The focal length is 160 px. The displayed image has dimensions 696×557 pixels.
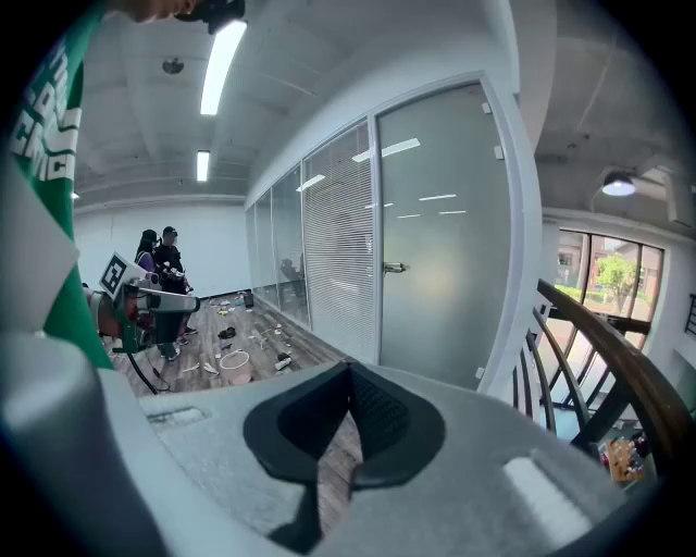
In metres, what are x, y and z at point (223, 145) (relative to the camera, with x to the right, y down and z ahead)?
(-2.610, -2.730, 2.316)

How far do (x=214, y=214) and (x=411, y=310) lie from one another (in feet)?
15.889

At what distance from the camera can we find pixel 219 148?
93.01 inches

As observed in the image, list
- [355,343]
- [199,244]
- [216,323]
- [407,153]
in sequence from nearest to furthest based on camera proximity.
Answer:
[407,153] < [355,343] < [216,323] < [199,244]

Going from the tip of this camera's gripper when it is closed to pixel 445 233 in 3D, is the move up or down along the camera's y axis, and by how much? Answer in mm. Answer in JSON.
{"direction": "up", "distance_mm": 318}

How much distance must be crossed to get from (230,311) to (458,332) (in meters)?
3.680

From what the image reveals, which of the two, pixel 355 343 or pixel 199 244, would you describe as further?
pixel 199 244

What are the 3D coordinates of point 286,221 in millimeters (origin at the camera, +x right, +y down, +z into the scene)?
(-905, -802, 2168)

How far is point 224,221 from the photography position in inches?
139.79

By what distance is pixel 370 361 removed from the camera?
4.754ft

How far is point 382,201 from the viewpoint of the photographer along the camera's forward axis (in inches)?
44.48

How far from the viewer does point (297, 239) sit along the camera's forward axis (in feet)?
6.604

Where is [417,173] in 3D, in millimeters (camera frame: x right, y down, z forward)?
(425, -676, 918)

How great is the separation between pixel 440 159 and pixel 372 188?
1.684ft

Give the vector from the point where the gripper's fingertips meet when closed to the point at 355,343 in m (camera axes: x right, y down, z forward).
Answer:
(0.047, 0.583, 1.449)

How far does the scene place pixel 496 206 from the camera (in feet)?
2.106

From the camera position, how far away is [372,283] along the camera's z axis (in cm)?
129.9

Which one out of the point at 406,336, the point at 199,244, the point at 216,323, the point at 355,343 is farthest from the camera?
the point at 199,244

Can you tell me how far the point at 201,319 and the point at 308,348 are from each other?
2372 millimetres

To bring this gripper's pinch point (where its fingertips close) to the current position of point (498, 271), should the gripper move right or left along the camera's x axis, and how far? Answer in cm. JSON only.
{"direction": "right", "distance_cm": 77.6}

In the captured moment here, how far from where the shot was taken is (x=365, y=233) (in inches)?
49.66

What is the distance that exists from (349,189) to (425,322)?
120.1 cm

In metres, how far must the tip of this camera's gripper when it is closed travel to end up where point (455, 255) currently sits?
0.983

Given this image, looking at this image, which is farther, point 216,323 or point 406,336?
point 216,323

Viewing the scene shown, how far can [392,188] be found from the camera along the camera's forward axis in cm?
106.6

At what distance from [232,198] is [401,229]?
442.3 cm

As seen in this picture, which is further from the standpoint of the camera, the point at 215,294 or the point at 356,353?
the point at 215,294
